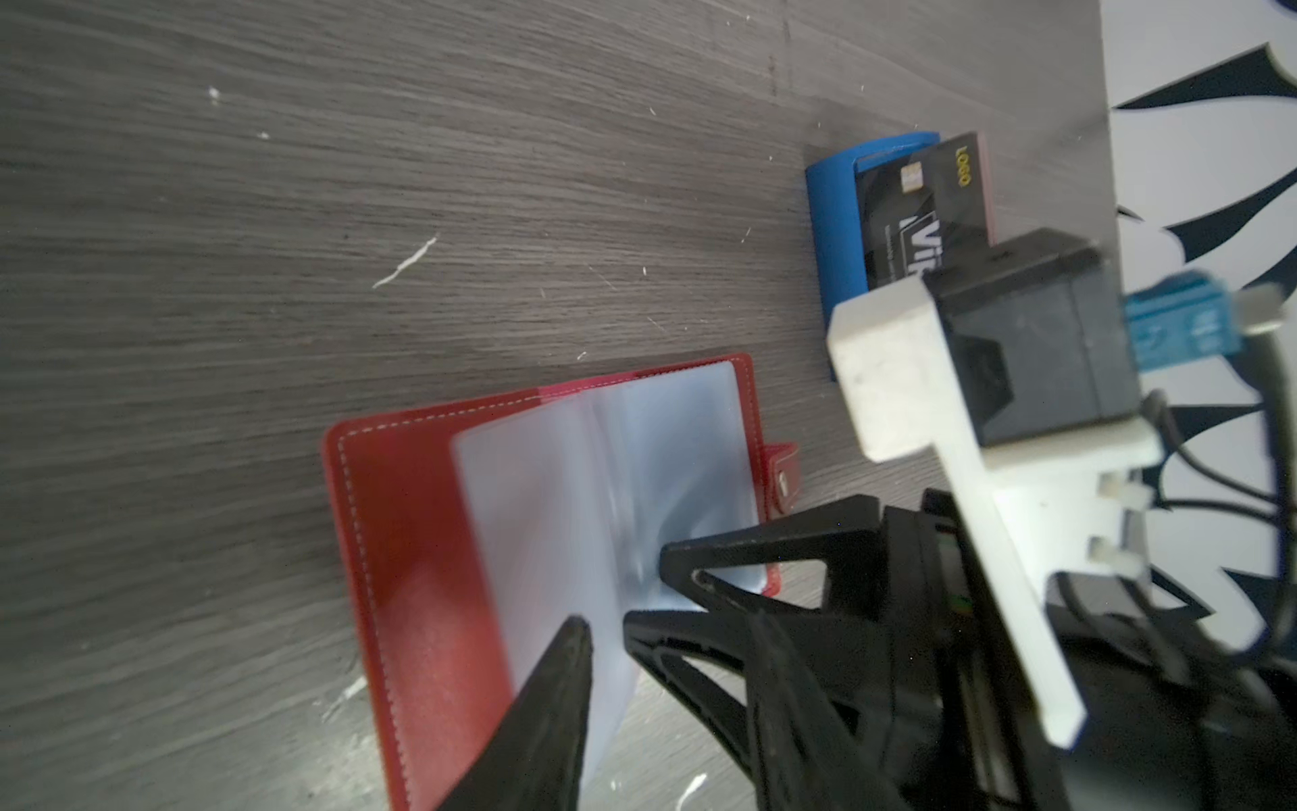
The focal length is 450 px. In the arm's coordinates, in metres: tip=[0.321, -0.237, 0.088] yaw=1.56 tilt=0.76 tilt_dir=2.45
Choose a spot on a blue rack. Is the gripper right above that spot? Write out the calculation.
Blue rack: at (833, 231)
Spot straight below the gripper: (546, 570)
Error right in the picture ≈ 0.136 m
Error up in the picture ≈ 0.136 m
Picture right, in the arm's axes = (cos(yaw), sin(yaw)) = (cos(1.56), sin(1.56)) = (0.011, 1.000)
Picture up, in the arm's axes = (-sin(yaw), cos(yaw)) = (-1.000, 0.011)
Move = error right × picture right + error up × picture up = 0.136 × (0.011, 1.000) + 0.136 × (-1.000, 0.011) = (-0.135, 0.137) m
Target = tip + move = (0.321, -0.237) + (-0.135, 0.137) = (0.186, -0.100) m
Length of the move = √((-0.135)² + 0.137²) = 0.192 m
Lined up (within 0.02 m)? 0.192 ≥ 0.02, so no
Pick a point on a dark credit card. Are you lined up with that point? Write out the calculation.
Dark credit card: at (919, 204)
Spot straight below the gripper: (546, 570)
Error right in the picture ≈ 0.158 m
Error up in the picture ≈ 0.143 m
Picture right, in the arm's axes = (cos(yaw), sin(yaw)) = (cos(1.56), sin(1.56)) = (0.011, 1.000)
Picture up, in the arm's axes = (-sin(yaw), cos(yaw)) = (-1.000, 0.011)
Move = error right × picture right + error up × picture up = 0.158 × (0.011, 1.000) + 0.143 × (-1.000, 0.011) = (-0.141, 0.160) m
Target = tip + move = (0.321, -0.237) + (-0.141, 0.160) = (0.180, -0.077) m
Length of the move = √((-0.141)² + 0.160²) = 0.213 m
Lined up (within 0.02 m)? 0.213 ≥ 0.02, so no
